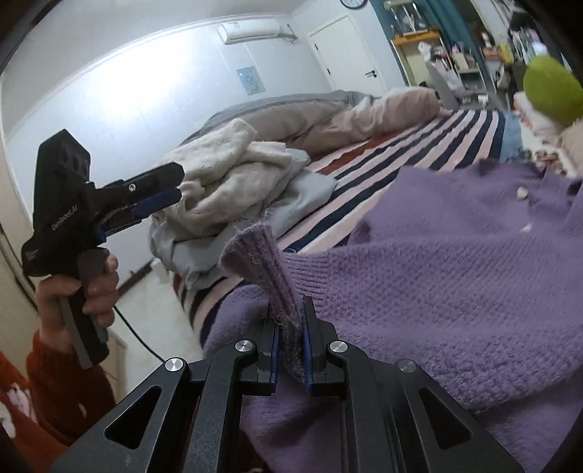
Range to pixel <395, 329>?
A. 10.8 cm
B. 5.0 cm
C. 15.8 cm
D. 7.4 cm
A
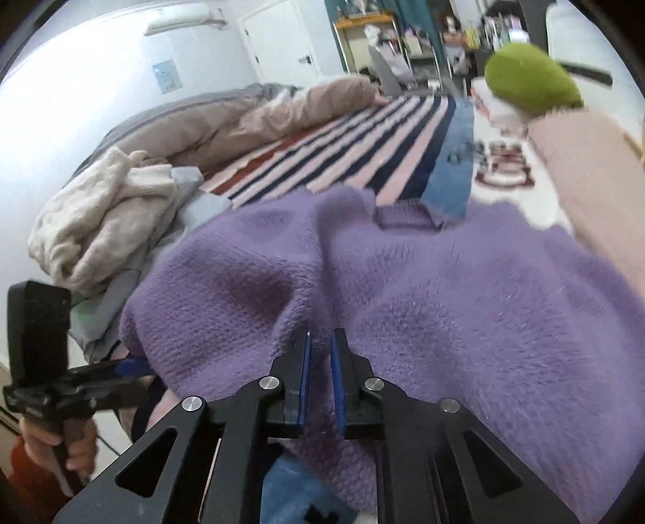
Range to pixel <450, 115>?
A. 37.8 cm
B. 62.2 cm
B
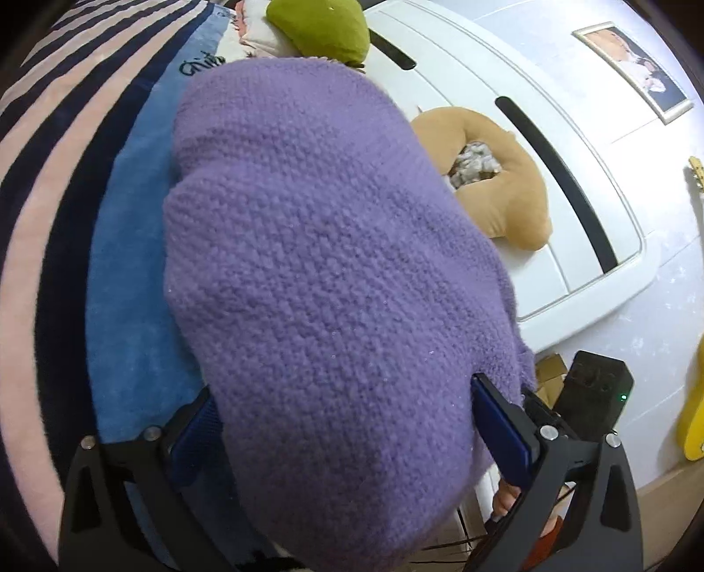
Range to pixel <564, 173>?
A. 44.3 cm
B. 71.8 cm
A
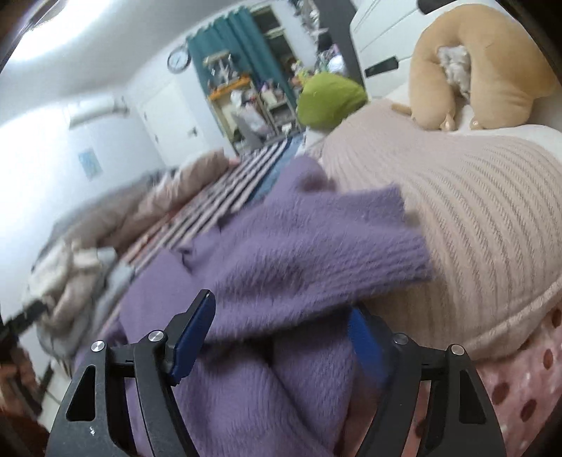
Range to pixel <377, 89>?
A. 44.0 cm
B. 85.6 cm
B
